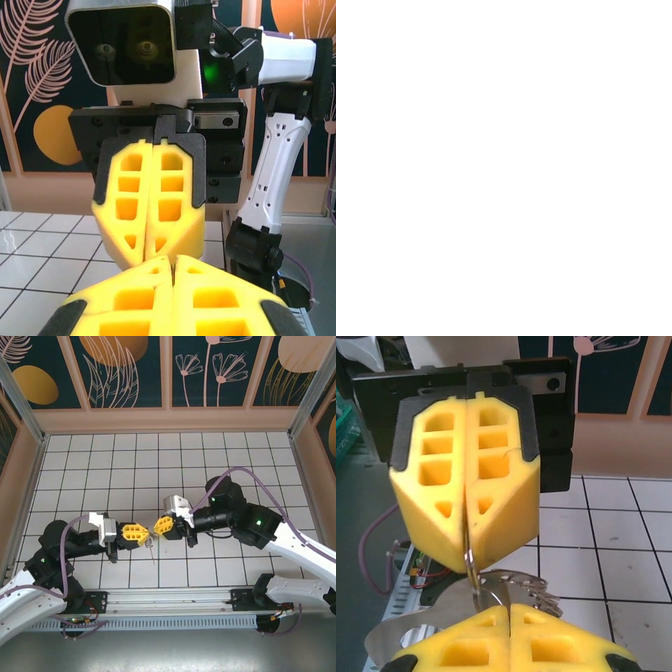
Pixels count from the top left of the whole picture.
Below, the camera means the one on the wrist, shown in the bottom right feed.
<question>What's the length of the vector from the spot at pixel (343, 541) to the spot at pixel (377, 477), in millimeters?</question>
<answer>186 millimeters.</answer>
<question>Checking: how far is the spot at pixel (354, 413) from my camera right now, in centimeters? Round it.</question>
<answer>72 centimeters.</answer>
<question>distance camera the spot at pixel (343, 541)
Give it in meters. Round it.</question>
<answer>0.54 meters.</answer>
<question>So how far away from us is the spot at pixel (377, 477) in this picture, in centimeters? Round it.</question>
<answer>68 centimeters.</answer>
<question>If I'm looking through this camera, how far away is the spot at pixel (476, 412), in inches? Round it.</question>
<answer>4 inches.</answer>
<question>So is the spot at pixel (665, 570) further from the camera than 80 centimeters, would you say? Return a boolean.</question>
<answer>False</answer>
